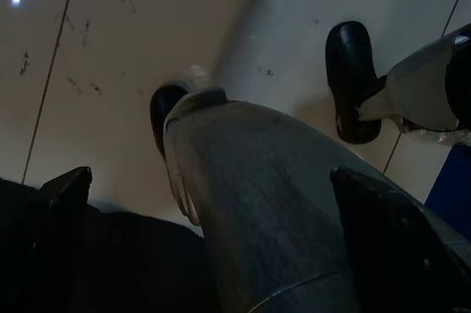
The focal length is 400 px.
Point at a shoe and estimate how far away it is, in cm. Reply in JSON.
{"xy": [353, 80], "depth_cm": 58.8}
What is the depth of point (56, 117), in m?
0.604
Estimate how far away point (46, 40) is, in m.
0.574
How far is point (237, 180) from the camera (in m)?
0.153
